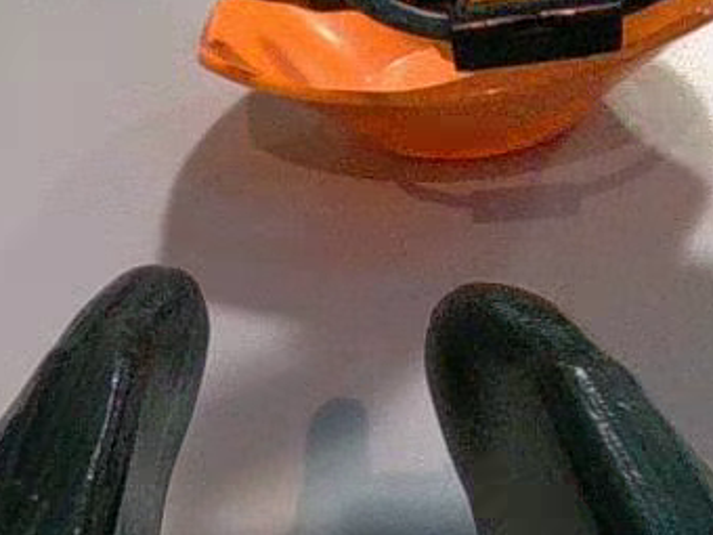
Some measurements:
What is the depth value of the point at [584, 477]?
=> Close to 0.070 m.
Distance of the point at [292, 187] from the lens?
=> About 0.318 m from the camera.
Identify the one closer to the camera: the point at [634, 296] or the point at [581, 519].
=> The closer one is the point at [581, 519].
What distance is the point at [646, 292] from the camera at?
=> I'd say 0.245 m.
Depth reading at the point at [321, 61]?
=> Maybe 0.348 m.
From the point at [634, 296], how far is the point at [321, 61]?
=> Estimated: 0.164 m.
how far away is the point at [584, 477] from the point at [292, 187]
=> Approximately 0.256 m.
